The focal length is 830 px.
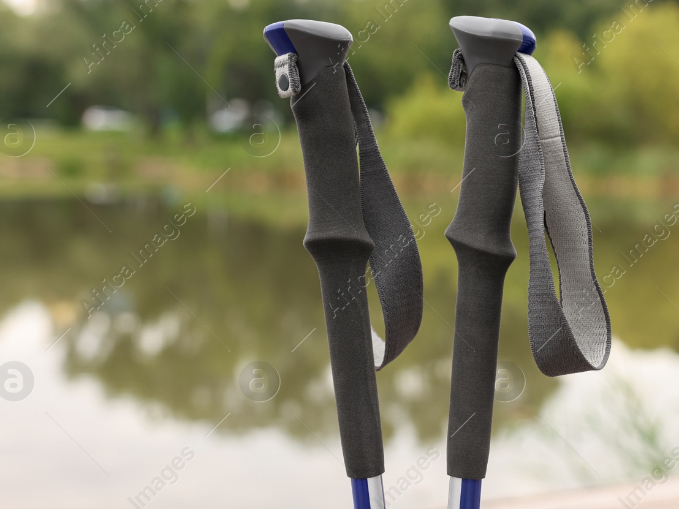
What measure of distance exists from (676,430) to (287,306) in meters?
4.48

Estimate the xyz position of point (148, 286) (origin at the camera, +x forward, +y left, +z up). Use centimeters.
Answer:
(867, 197, -33)

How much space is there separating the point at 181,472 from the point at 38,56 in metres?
13.7

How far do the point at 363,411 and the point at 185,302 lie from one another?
728 centimetres

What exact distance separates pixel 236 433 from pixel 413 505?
1526 millimetres

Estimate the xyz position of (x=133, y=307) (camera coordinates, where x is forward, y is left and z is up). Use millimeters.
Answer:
(7937, 1946, -505)

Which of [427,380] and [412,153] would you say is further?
[412,153]

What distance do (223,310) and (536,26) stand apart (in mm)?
12596

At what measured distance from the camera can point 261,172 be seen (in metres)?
14.0

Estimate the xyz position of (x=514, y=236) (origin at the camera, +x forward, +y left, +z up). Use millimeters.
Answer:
(7881, -1681, 171)

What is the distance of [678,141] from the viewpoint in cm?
1543

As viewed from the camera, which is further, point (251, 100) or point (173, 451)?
point (251, 100)

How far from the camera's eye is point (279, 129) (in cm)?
1171

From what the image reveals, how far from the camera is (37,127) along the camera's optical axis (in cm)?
1789

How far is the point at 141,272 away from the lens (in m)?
9.30

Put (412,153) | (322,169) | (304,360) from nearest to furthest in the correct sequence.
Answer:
1. (322,169)
2. (304,360)
3. (412,153)

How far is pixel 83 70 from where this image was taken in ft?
53.8

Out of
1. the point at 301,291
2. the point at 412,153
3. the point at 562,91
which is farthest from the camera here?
the point at 562,91

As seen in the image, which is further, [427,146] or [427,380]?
[427,146]

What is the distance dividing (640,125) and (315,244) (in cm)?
1605

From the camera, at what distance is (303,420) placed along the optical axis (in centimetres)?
482

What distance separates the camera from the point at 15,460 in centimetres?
458

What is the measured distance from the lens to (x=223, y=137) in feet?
50.6
